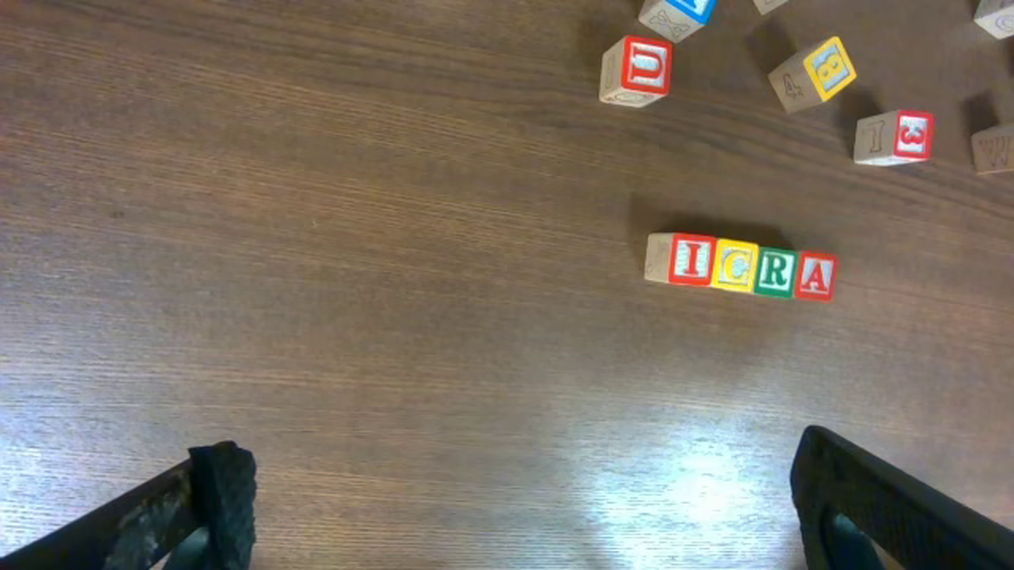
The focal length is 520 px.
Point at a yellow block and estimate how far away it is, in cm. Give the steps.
Location: (829, 64)
Opposite edges: (819, 48), (840, 87)
Apparent size = √((840 − 819)² + (87 − 48)²) = 44 px
Actual size ≈ 2.8 cm
Distance = focal length × actual size ÷ apparent size = 520 × 2.8 ÷ 44 = 33.1 cm
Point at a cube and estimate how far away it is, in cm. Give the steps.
Location: (892, 133)
Opposite edges: (894, 111), (894, 163)
Apparent size = 163 − 111 = 52 px
Actual size ≈ 3.4 cm
Distance = focal length × actual size ÷ apparent size = 520 × 3.4 ÷ 52 = 34.0 cm
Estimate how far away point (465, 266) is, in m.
0.308
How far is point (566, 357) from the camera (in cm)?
32.8
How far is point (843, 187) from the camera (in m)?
0.364
